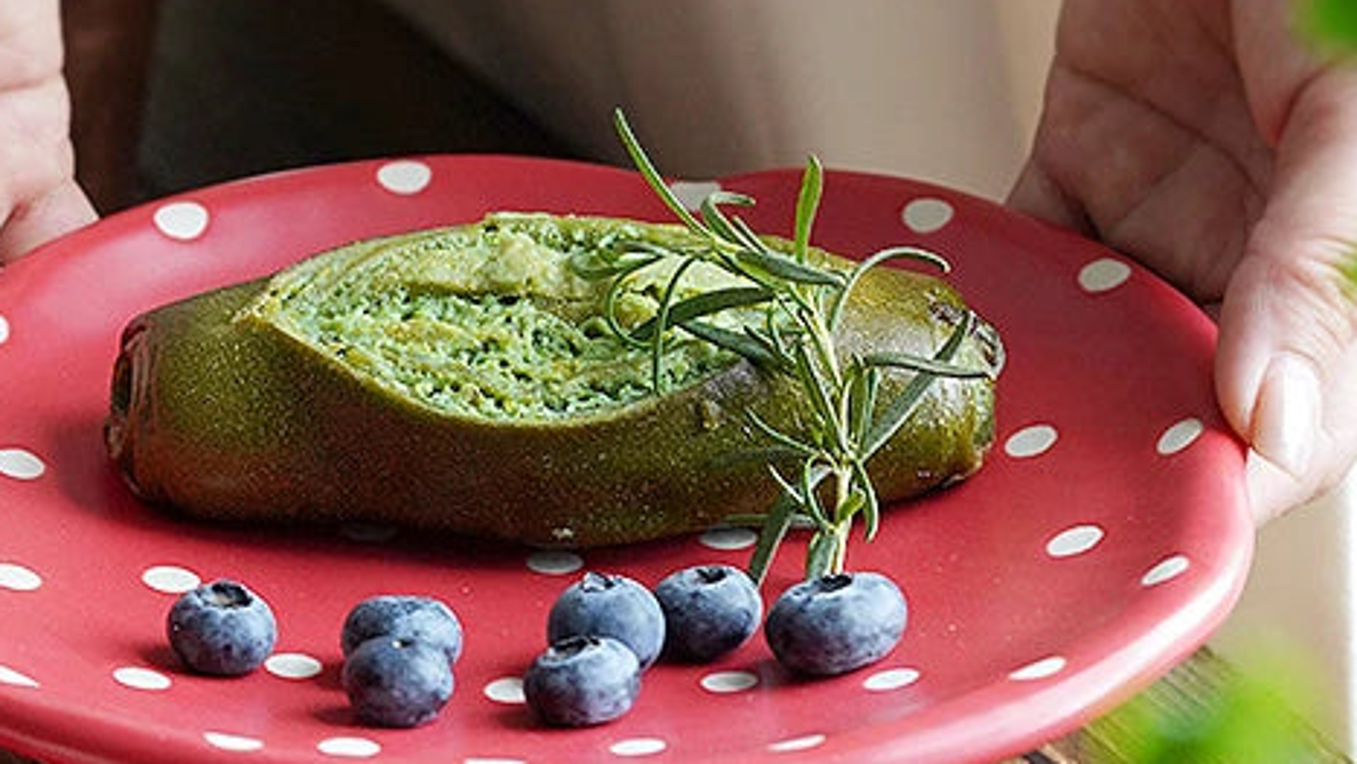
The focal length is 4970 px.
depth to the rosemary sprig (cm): 73.1
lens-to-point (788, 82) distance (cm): 99.5
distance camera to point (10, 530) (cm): 72.0
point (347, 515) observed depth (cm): 73.5
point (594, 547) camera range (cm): 73.1
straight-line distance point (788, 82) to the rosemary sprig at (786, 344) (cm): 27.0
